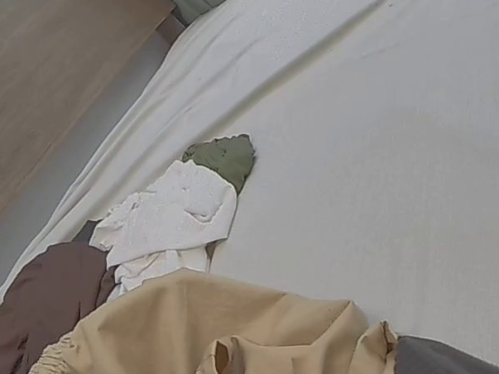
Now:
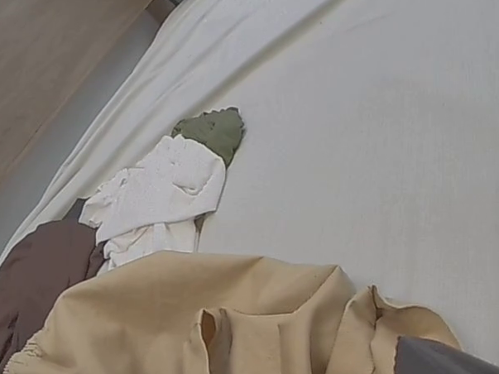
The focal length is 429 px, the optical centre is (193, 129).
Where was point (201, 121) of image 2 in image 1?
[212, 147]
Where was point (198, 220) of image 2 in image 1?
[209, 247]
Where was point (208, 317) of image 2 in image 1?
[221, 348]
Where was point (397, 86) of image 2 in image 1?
[408, 118]
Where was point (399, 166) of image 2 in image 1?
[409, 199]
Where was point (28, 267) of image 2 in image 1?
[38, 289]
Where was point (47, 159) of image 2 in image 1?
[56, 178]
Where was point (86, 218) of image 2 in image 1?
[96, 241]
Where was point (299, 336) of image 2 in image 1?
[312, 370]
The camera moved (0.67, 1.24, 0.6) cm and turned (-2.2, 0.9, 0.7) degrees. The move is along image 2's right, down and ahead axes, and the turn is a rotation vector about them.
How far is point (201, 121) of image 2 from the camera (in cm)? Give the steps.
Same point in image 1: (212, 147)
Lens distortion: small
Without the rotation = (212, 147) rotated by (2.2, -0.9, -0.7) degrees = (205, 130)
Shift in y = 130 − 121 = 9 px, too small to triangulate
Depth ≈ 56.4 cm
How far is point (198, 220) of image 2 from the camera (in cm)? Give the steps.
Same point in image 1: (209, 247)
Lens distortion: small
Without the rotation = (209, 247) rotated by (2.2, -0.9, -0.7) degrees = (203, 229)
Shift in y = 229 − 220 = 9 px, too small to triangulate
Depth ≈ 47.4 cm
